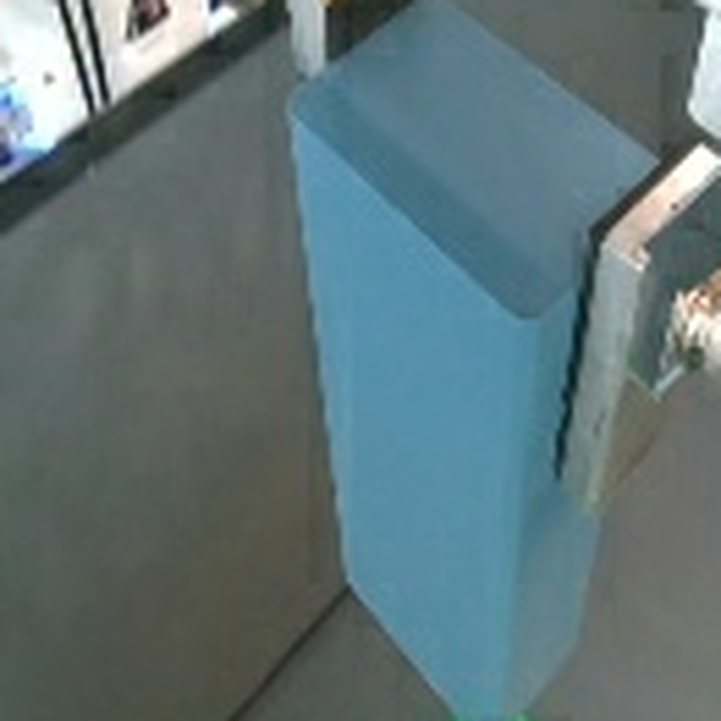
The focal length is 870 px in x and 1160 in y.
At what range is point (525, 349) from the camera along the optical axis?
0.378ft

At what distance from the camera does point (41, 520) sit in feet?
1.322

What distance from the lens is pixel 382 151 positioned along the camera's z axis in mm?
133

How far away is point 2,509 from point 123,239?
111 mm

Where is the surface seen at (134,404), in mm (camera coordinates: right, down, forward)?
(-109, 17, 428)

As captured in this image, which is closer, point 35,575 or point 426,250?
point 426,250

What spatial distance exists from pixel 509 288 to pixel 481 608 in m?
0.059

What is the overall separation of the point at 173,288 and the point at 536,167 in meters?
0.334

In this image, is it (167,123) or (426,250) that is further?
(167,123)

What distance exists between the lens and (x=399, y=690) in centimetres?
44.6

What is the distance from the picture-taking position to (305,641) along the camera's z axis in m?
0.466

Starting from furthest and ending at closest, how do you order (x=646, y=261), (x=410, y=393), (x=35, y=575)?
(x=35, y=575) → (x=410, y=393) → (x=646, y=261)

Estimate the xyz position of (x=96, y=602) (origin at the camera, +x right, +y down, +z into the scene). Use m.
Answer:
(-0.125, 0.087, 0.412)

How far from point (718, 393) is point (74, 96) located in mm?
448

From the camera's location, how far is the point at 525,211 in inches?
4.87

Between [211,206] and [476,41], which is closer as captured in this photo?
[476,41]

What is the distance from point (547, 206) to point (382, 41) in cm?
4.0

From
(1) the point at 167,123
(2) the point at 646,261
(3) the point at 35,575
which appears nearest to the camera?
(2) the point at 646,261

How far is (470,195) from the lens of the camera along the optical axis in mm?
126

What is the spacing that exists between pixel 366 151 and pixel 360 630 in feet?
1.184

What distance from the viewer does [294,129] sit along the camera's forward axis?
0.460ft

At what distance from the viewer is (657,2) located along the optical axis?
0.625m

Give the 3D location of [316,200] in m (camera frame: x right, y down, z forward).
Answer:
(-0.007, -0.019, 0.144)
